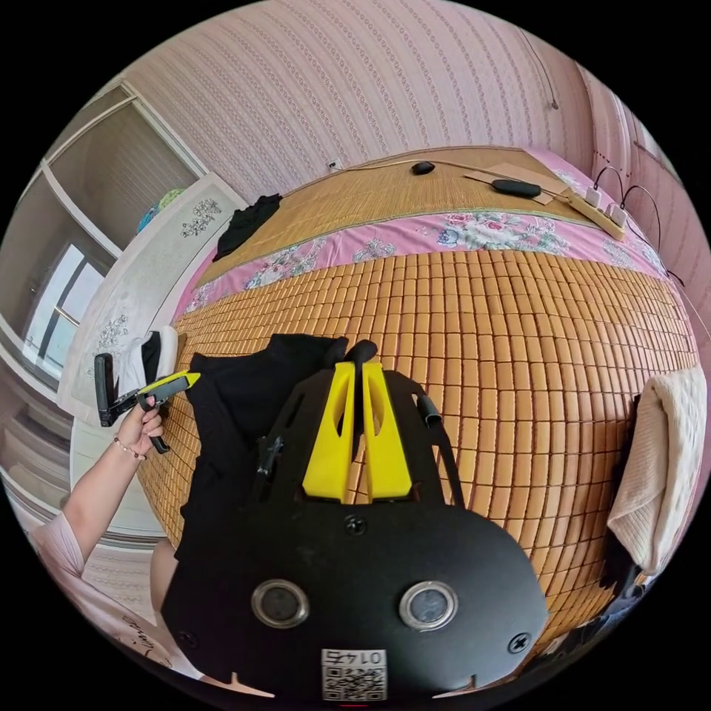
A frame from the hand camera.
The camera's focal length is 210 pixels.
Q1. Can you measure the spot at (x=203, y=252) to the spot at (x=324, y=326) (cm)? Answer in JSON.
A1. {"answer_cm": 131.4}

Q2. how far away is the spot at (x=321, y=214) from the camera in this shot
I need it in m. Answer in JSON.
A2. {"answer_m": 0.659}

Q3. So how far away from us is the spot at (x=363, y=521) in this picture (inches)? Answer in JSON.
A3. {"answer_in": 1.8}

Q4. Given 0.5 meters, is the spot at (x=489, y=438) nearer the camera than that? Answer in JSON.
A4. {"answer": true}

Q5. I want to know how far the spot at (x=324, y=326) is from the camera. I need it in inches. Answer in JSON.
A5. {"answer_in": 15.0}

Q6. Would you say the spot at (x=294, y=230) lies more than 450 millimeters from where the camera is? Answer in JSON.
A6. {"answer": true}

